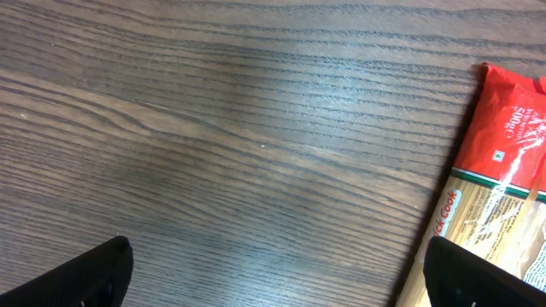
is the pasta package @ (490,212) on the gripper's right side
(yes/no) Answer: yes
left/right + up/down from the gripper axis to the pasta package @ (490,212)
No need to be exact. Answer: Go 0.13 m right and 0.03 m down.
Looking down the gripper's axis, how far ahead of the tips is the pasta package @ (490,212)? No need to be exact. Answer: 0.06 m or so.
